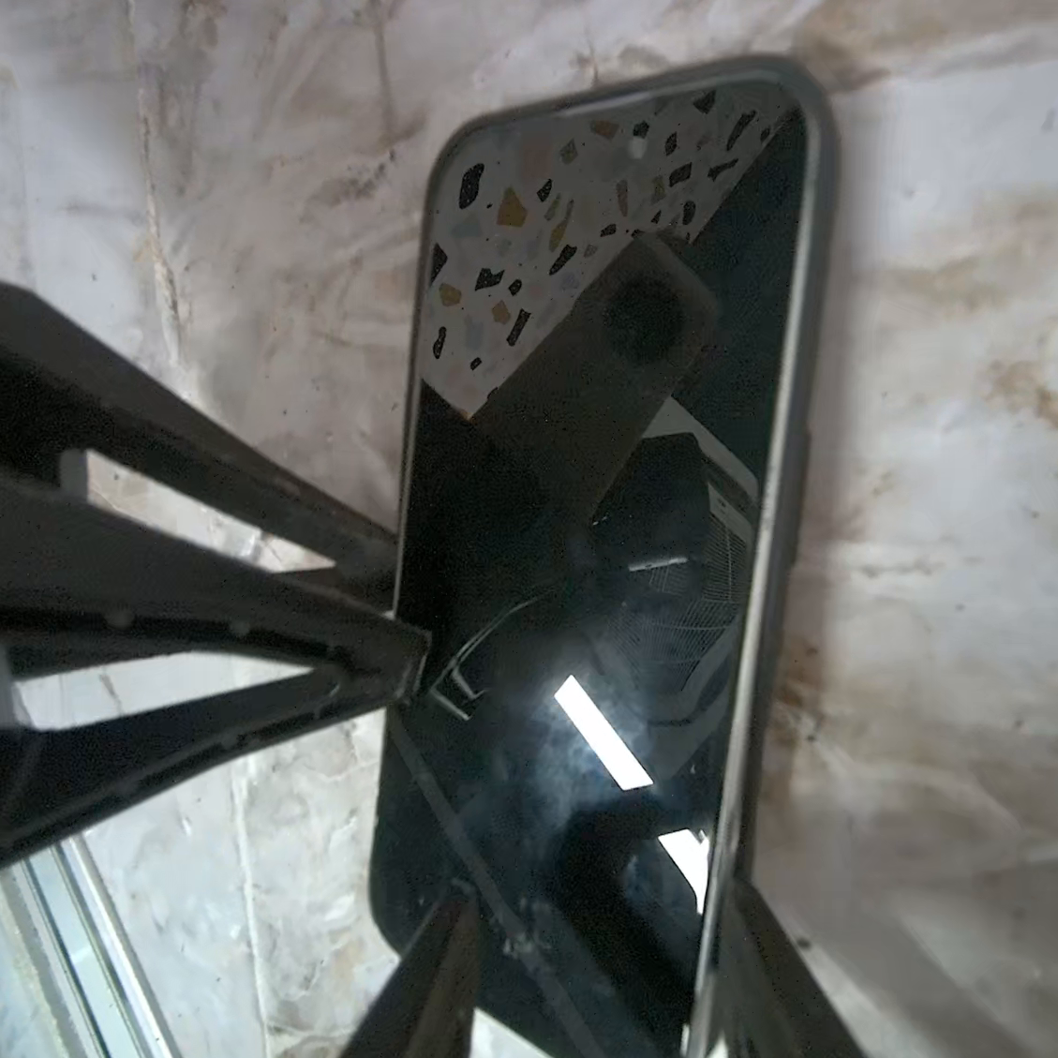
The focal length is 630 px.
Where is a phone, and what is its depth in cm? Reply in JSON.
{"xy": [626, 216], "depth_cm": 10.2}
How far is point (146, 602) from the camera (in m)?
0.081
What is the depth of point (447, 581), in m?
0.121
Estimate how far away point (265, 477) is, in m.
0.111
